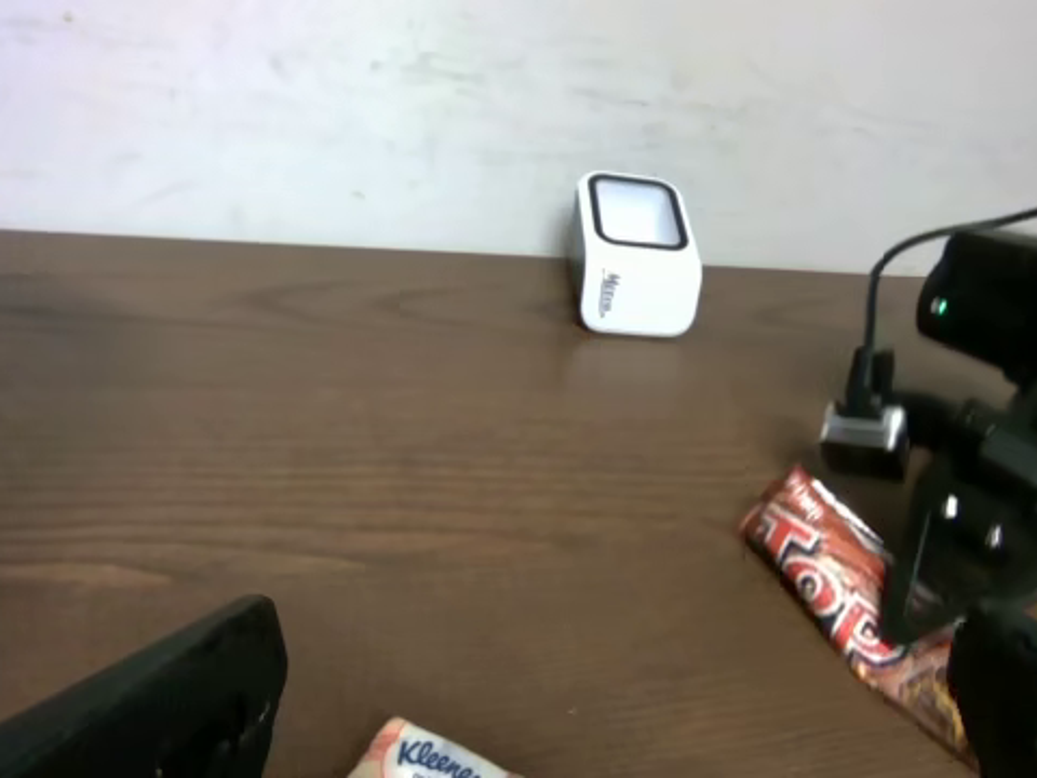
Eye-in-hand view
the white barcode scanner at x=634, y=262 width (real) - 9 cm
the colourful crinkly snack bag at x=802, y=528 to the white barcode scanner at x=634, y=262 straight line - 23 cm
